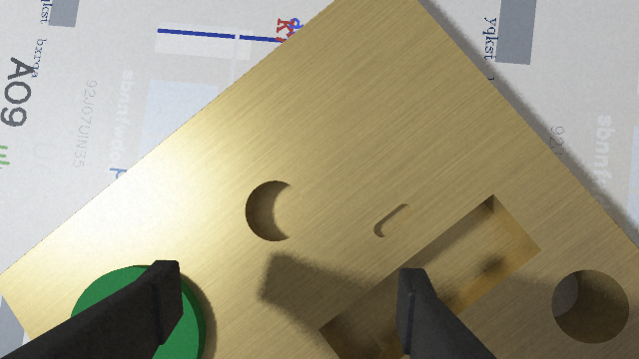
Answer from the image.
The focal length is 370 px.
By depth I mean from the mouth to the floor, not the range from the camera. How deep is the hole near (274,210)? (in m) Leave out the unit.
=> 0.012
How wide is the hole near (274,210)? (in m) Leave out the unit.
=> 0.024
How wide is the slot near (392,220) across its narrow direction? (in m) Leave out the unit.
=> 0.006
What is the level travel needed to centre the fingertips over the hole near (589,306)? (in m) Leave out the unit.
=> 0.105
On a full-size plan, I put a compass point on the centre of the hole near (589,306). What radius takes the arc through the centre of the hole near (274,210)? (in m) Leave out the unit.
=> 0.121
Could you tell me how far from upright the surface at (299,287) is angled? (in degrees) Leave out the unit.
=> 90
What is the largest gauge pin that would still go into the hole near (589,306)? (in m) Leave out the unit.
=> 0.026
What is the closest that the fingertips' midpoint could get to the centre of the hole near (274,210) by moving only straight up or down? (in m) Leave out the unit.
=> 0.027
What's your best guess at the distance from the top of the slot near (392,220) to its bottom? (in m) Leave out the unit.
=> 0.004
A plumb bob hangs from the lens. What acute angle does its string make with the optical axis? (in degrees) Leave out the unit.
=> 7
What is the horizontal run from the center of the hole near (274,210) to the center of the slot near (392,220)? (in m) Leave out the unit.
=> 0.047
